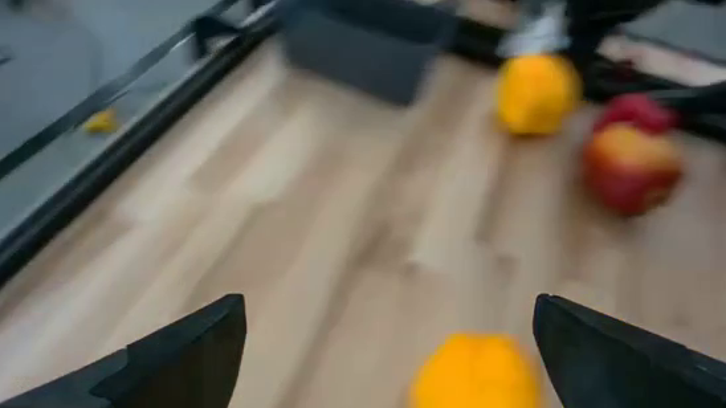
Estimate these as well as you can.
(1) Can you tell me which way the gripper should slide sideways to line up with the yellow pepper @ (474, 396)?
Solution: right
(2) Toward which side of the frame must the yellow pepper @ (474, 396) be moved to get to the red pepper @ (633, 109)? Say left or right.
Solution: right
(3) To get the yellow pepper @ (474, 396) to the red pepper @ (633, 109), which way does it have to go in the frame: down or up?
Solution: up
